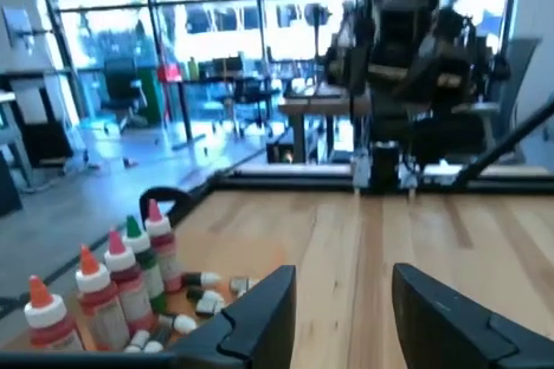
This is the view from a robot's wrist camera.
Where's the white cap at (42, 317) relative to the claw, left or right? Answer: Left for the white cap at (42, 317).
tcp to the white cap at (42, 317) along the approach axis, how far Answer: 16.0 cm from the fingertips.
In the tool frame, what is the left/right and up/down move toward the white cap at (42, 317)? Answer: The gripper should go 22.6 cm left and 12.3 cm down.
